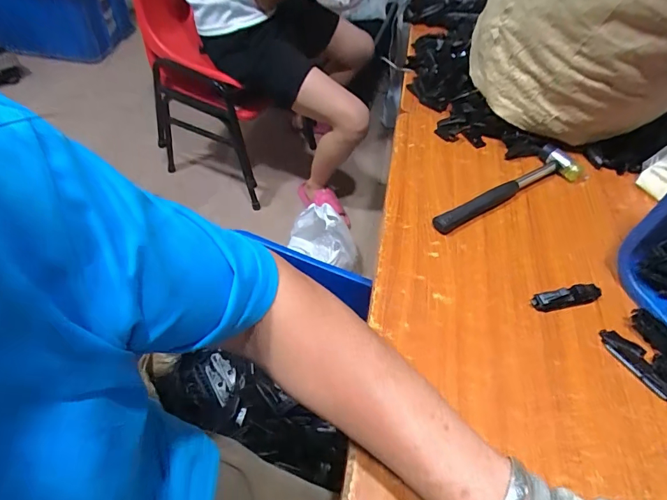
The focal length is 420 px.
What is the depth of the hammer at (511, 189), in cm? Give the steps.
Edge pixels: (432, 222), (576, 161)
Real size across the view ≈ 19.7 cm
Apparent size = √((576 − 432)² + (222 − 161)²) = 156 px
Distance = focal length × real size ÷ apparent size = 420 × 19.7 ÷ 156 = 53.0 cm
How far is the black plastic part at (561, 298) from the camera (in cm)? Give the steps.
Edge pixels: (530, 304), (601, 289)
Real size across the view ≈ 7.5 cm
Apparent size = √((601 − 530)² + (304 − 289)²) = 73 px
Distance = focal length × real size ÷ apparent size = 420 × 7.5 ÷ 73 = 43.2 cm
